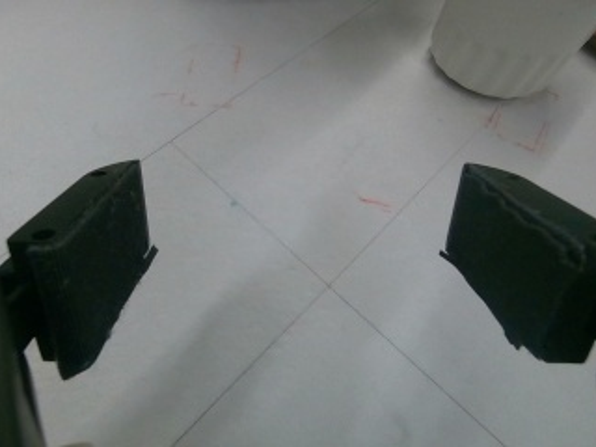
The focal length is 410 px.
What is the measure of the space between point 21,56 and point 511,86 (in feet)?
0.770

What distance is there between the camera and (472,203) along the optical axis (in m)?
0.096

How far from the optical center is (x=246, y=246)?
0.154 m

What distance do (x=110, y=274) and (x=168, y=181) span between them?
8.9cm

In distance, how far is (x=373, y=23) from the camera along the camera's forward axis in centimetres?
22.4

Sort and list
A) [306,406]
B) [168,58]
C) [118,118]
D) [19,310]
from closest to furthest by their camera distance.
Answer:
[19,310] → [306,406] → [118,118] → [168,58]

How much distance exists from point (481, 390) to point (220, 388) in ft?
0.283

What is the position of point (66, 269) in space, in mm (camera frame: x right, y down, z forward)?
(-40, 8, 67)

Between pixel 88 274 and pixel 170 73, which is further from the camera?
pixel 170 73

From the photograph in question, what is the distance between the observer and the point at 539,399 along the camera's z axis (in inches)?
5.43

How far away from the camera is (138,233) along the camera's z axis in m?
0.092

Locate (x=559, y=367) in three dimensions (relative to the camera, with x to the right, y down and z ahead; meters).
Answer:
(0.090, 0.050, 0.144)

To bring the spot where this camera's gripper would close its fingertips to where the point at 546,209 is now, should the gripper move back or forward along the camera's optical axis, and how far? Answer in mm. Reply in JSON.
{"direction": "back", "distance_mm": 27}

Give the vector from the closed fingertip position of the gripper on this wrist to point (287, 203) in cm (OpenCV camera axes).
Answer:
(-0.2, -0.3, 5.7)

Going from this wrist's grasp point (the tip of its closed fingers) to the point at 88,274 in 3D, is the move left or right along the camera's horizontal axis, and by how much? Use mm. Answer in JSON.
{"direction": "left", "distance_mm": 37}

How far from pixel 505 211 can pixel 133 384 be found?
4.61 inches

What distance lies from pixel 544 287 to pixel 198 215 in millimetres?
119

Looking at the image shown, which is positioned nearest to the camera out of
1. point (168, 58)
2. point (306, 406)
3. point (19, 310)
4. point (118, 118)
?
point (19, 310)

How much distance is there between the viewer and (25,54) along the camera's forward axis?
0.191m

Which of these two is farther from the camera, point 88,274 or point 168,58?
point 168,58

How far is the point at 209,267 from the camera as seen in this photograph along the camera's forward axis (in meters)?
0.148

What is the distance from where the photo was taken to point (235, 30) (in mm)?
212

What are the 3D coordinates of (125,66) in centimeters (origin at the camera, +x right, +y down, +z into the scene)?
(-8.5, -7.7, 19.3)

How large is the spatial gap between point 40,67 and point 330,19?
0.497 feet

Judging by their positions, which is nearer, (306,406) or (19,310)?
(19,310)

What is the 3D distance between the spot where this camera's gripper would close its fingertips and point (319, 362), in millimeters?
59

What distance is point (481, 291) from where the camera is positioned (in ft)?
0.311
